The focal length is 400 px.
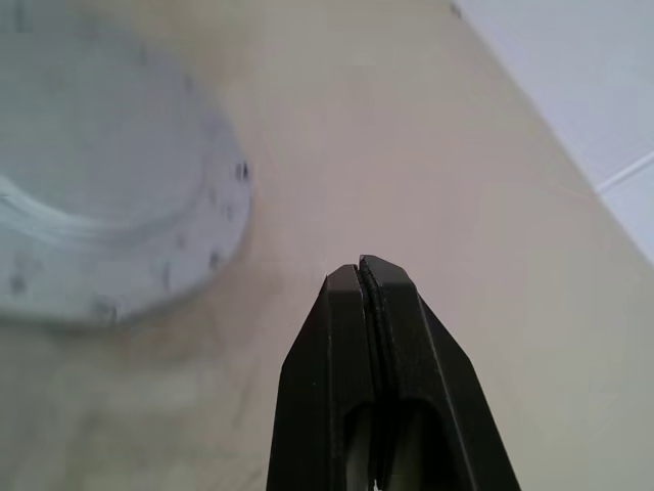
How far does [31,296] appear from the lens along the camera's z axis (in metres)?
0.10

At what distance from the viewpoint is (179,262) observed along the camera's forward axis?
13.3 centimetres

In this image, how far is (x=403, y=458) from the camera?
0.06m

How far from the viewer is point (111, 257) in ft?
0.39

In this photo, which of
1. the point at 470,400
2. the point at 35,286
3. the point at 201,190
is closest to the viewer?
the point at 470,400

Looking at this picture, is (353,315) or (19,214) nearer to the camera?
(353,315)

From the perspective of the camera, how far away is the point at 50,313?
10.5cm

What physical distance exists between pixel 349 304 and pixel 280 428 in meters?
0.03

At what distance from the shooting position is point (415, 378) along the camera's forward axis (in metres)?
0.06

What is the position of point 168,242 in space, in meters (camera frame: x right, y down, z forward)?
(-0.051, -0.001, 0.133)

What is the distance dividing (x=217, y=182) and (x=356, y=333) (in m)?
0.11

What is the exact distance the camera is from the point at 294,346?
0.221ft

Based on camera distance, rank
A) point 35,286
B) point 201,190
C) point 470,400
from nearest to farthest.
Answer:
1. point 470,400
2. point 35,286
3. point 201,190

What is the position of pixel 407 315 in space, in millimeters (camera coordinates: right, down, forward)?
(15, 12, 69)

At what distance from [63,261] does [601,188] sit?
643 millimetres

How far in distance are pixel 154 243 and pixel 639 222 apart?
2.035 ft

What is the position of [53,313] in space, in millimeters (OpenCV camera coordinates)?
(-71, 18, 105)

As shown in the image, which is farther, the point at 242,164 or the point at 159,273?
the point at 242,164

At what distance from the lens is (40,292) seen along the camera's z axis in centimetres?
10.5

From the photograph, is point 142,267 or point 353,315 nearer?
point 353,315

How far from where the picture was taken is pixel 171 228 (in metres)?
0.14

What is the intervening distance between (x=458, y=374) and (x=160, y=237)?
0.10 metres
